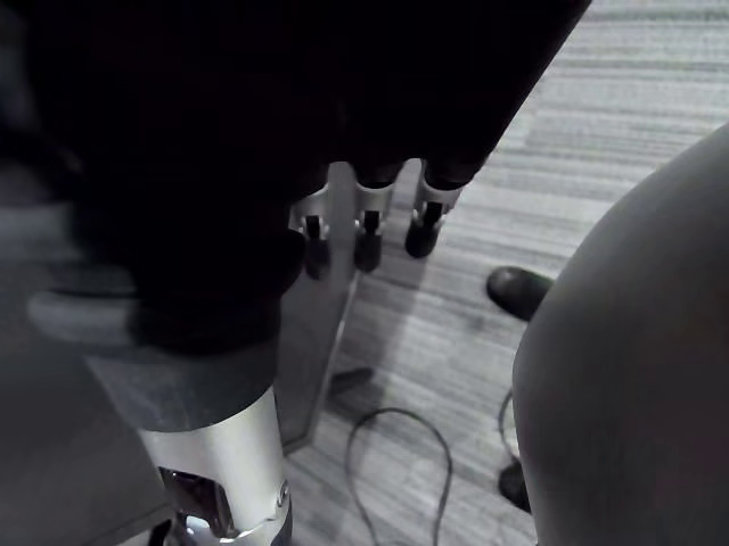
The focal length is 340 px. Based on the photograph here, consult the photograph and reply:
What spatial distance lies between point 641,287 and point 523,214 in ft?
1.532

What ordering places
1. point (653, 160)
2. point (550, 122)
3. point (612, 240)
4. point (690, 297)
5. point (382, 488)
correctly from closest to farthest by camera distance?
point (690, 297) → point (612, 240) → point (653, 160) → point (550, 122) → point (382, 488)

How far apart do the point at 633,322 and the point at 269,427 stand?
159mm

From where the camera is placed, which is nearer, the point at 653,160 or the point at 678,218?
the point at 678,218

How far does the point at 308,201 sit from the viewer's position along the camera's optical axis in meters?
0.164

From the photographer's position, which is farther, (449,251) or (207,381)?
(449,251)

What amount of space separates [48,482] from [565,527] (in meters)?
0.271

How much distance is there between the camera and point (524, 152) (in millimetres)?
539

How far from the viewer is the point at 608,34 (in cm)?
48.8

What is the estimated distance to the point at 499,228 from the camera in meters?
0.555

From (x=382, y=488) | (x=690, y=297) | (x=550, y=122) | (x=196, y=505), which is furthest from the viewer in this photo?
(x=382, y=488)

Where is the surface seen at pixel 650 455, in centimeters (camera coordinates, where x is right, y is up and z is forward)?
(9.2, -5.4, 10.4)

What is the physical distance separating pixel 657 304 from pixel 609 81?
55.0 centimetres

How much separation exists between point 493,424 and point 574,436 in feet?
1.550

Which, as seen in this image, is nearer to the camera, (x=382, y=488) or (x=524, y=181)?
(x=524, y=181)

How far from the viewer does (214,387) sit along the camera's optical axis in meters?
0.127

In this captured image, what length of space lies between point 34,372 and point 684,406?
0.272 metres

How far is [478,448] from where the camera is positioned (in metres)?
0.564

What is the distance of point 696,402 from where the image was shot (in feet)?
0.312

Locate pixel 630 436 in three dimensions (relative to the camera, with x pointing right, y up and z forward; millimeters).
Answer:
(91, -51, 112)

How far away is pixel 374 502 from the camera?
64.4 cm

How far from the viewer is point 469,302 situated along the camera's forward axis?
57.2 cm

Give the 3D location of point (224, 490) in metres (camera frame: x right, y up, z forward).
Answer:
(-0.064, -0.102, 0.166)
